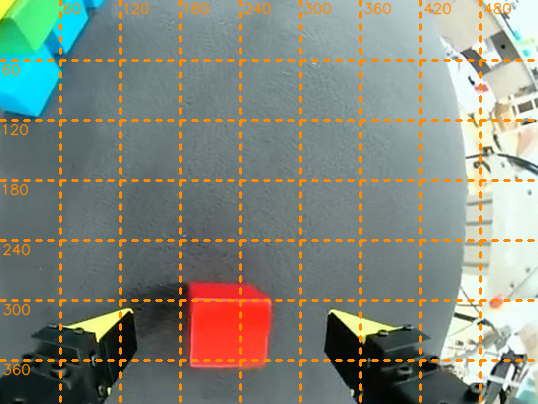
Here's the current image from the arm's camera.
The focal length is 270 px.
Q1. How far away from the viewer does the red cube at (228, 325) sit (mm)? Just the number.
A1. 88

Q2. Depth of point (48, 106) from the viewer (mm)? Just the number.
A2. 97

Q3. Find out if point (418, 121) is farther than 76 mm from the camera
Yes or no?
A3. yes

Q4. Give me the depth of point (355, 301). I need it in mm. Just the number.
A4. 144

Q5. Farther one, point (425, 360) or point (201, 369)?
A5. point (201, 369)

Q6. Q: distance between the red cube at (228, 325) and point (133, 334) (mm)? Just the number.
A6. 41

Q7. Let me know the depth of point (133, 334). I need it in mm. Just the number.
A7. 88

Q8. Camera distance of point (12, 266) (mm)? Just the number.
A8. 82

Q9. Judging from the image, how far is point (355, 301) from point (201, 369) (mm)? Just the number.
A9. 94

